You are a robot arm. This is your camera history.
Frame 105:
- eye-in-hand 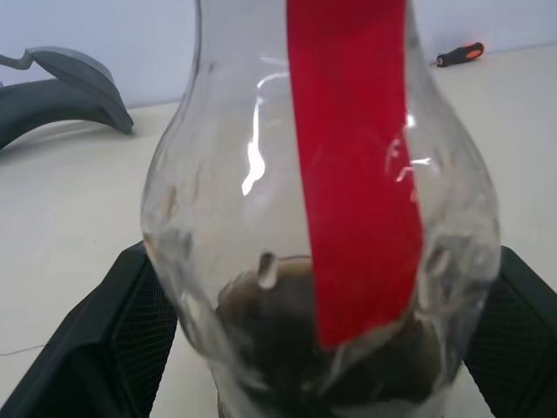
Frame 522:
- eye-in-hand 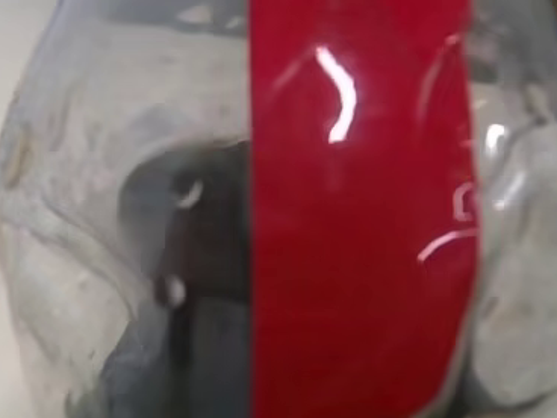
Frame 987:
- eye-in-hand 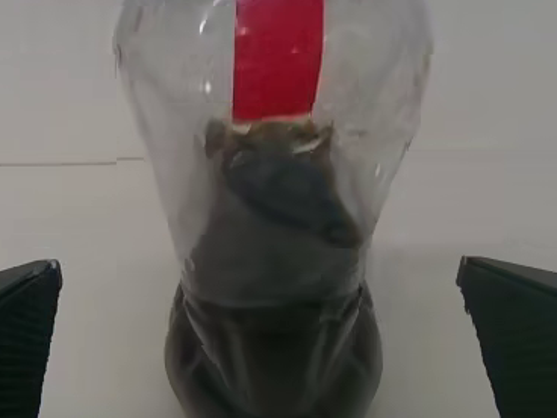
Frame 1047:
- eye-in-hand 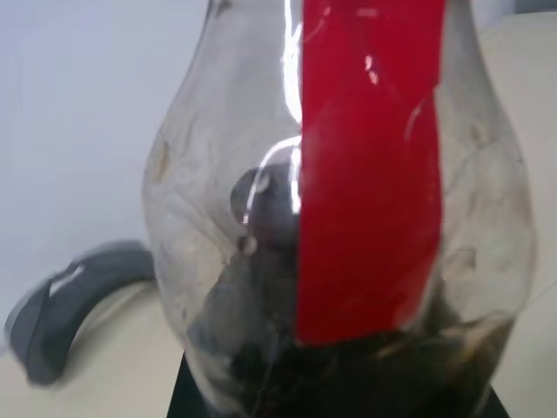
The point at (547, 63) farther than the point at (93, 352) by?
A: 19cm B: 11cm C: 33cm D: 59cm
B
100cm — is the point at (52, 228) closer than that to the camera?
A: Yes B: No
A
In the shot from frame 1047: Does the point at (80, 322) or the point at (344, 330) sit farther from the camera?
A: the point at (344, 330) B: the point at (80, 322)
B
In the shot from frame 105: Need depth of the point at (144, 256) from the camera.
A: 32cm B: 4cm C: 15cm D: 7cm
D
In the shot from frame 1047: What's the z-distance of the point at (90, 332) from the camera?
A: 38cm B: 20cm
A
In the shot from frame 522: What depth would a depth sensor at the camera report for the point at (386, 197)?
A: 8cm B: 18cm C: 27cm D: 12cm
D
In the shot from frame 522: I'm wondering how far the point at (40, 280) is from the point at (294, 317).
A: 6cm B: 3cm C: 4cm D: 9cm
D
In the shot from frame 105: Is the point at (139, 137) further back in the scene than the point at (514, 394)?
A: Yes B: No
A
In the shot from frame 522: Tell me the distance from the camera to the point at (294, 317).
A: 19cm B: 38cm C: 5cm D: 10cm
D
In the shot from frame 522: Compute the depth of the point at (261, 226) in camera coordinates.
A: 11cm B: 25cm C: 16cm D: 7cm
A
